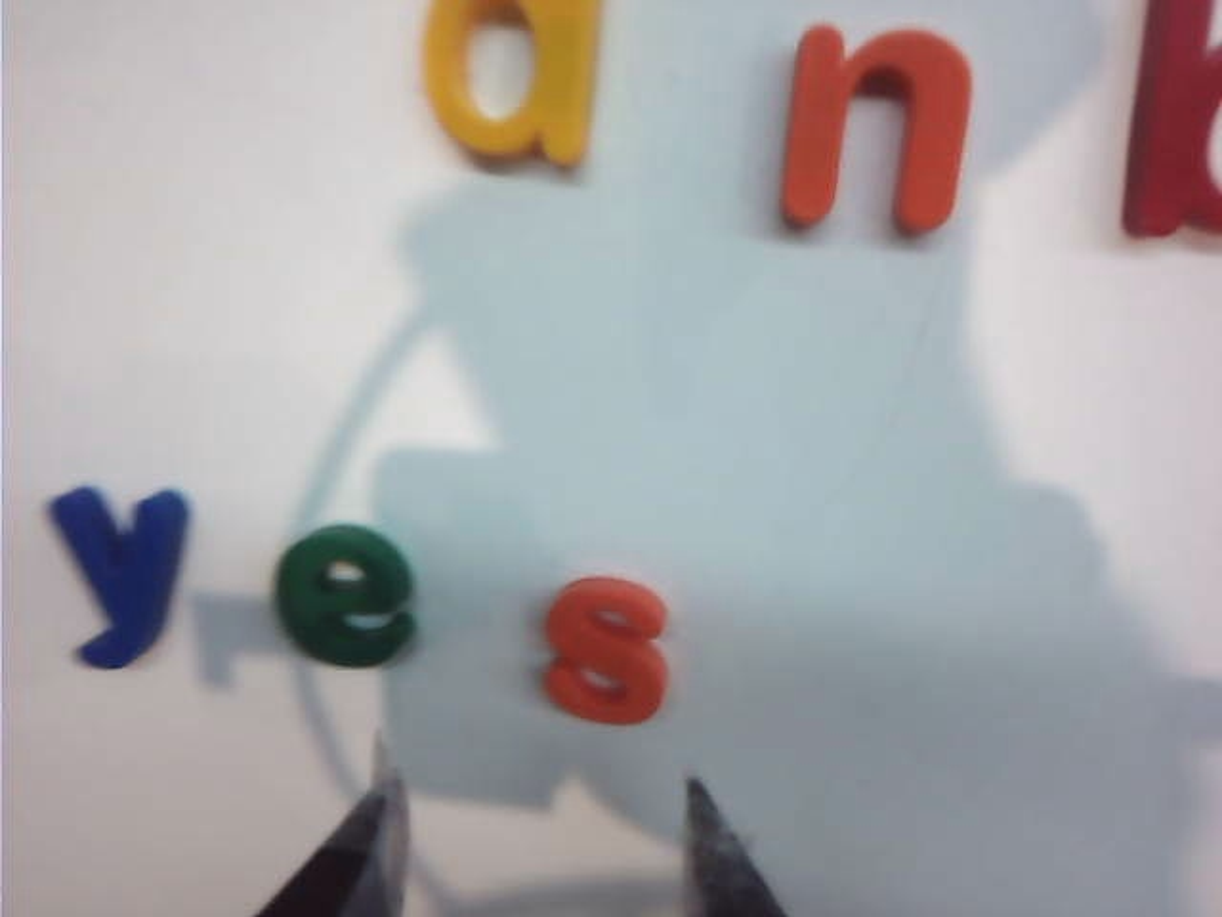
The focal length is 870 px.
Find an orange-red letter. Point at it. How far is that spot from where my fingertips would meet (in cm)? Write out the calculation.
Where the fingertips would meet: pixel (540, 793), depth ≈ 9.6 cm
Orange-red letter: pixel (608, 673), depth ≈ 13.9 cm
Ahead = object depth - fingertip depth = 13.9 - 9.6 = 4.3 cm
Right of the fingertips ≈ 0.7 cm
Down from the fingertips ≈ -0.2 cm
Total distance = √(ahead² + right² + down²) = √(4.3² + 0.7² + (-0.2)²) = 4.4 cm
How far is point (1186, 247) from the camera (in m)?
0.113
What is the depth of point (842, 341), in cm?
12.3
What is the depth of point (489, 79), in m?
0.120
